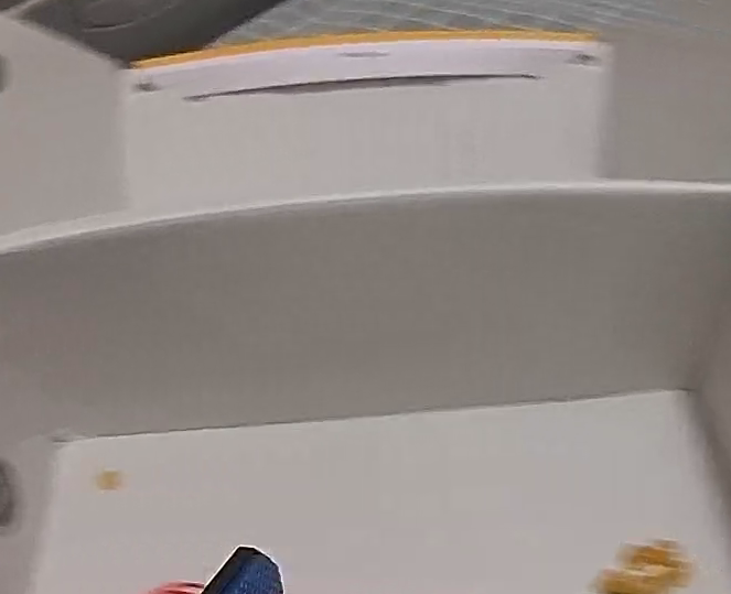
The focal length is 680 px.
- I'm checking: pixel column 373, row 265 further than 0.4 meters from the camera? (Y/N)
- N
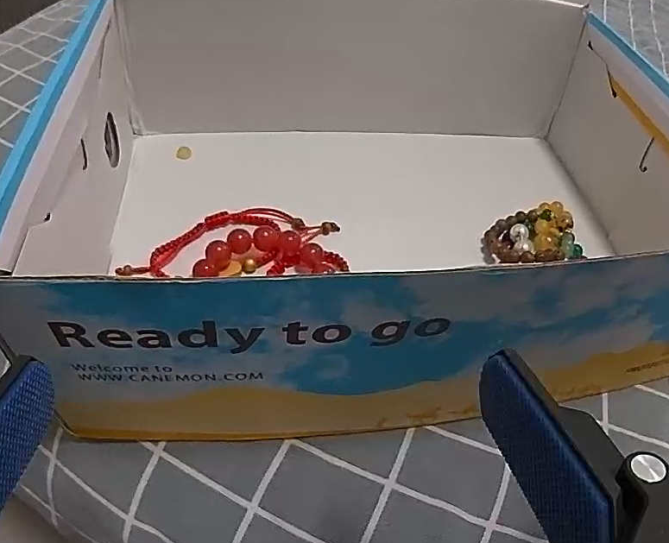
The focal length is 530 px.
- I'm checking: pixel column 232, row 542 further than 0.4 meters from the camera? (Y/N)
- N
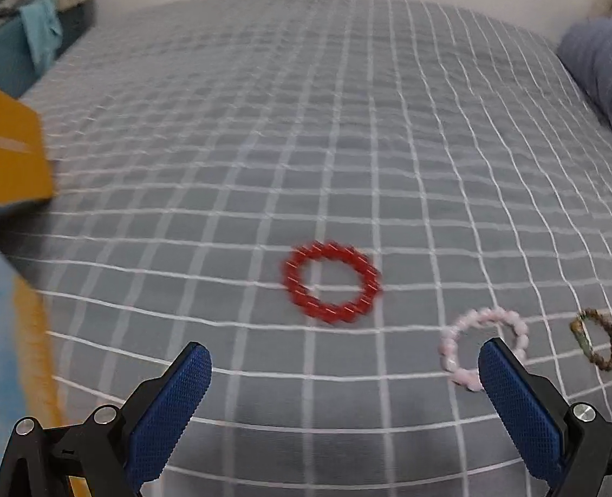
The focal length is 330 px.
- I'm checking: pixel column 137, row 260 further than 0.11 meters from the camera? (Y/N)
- Y
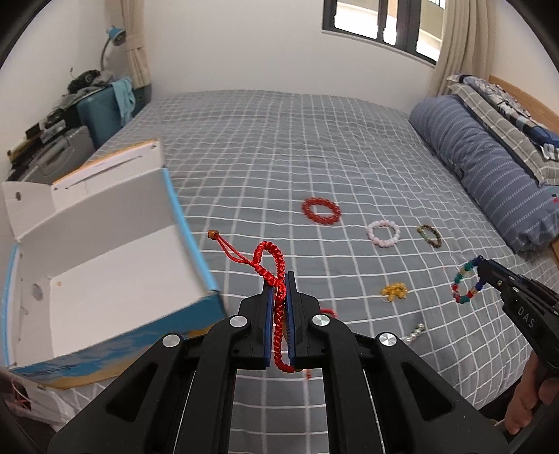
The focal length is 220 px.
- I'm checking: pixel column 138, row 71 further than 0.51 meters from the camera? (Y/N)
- Y
